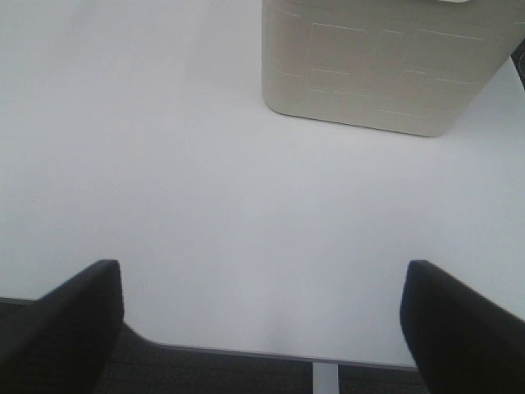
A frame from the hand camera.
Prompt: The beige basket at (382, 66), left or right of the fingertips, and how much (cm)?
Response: I'd say 11.2 cm to the right.

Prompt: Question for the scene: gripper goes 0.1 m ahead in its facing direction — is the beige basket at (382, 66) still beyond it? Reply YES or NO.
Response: YES.

